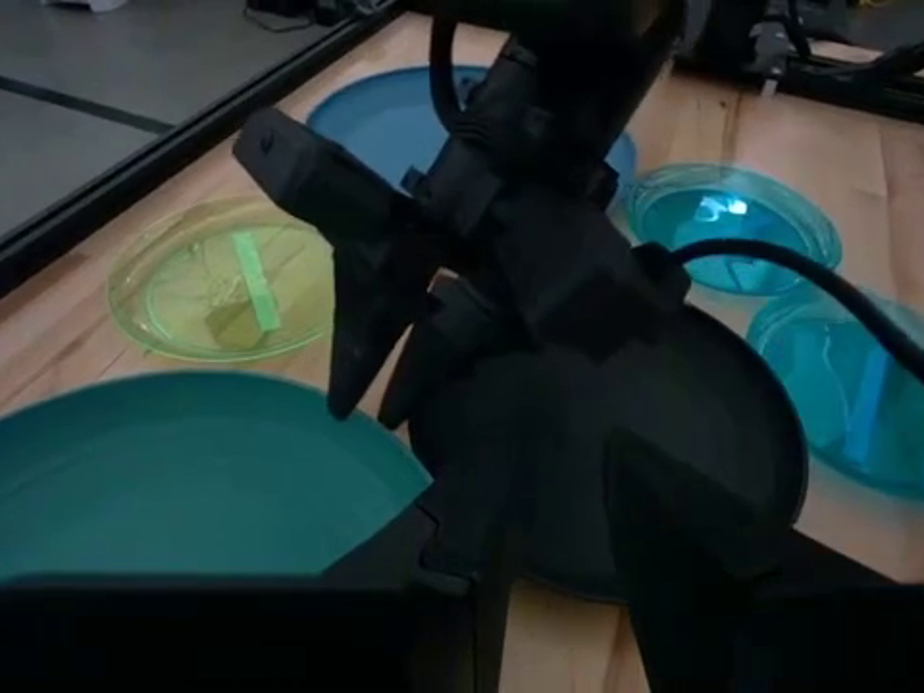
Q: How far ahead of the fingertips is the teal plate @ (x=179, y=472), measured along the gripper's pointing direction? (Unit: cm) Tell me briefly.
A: About 15.4 centimetres, forward only.
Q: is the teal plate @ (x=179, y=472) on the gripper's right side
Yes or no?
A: no
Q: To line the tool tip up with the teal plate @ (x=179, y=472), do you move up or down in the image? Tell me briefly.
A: In the picture, down.
